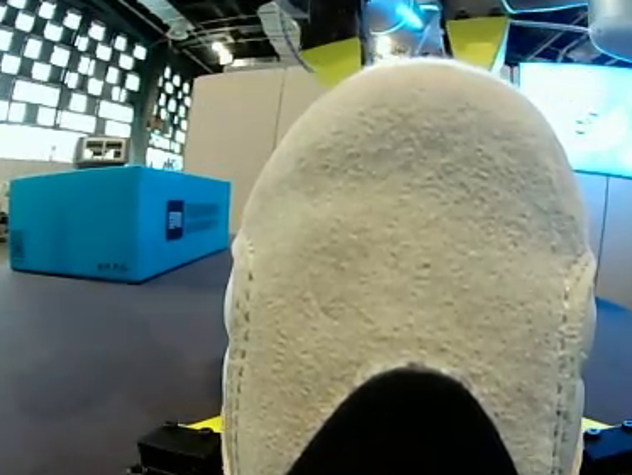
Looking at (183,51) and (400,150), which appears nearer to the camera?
(400,150)

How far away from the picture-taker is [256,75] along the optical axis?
254.2 centimetres

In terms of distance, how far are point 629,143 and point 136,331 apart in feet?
6.73

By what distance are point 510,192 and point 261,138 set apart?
2.64 meters

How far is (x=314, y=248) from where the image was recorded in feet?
0.22

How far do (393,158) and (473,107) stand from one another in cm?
1.9

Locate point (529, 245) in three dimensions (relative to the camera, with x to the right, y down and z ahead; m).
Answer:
(0.039, 0.001, 0.057)

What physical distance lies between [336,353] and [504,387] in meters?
0.03

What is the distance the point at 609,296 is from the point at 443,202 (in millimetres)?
2763

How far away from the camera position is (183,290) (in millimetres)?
393

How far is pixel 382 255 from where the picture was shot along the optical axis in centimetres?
6.2

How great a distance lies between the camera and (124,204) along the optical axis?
396 millimetres

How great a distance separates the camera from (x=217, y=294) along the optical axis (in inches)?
15.27

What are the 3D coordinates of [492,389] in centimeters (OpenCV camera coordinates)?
(3.0, 2.6, 5.2)

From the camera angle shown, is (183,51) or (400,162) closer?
(400,162)

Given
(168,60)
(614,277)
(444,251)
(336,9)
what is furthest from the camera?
(168,60)

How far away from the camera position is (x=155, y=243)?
17.57 inches

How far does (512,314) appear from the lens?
5.5cm

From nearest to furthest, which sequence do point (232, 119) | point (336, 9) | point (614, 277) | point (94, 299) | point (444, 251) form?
1. point (444, 251)
2. point (336, 9)
3. point (94, 299)
4. point (614, 277)
5. point (232, 119)

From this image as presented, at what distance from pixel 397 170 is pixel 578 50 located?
4.55 metres

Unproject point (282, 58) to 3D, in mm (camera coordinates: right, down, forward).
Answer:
(-750, -3158, 5833)

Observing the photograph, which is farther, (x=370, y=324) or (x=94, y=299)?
(x=94, y=299)

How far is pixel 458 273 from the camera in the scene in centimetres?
5.8
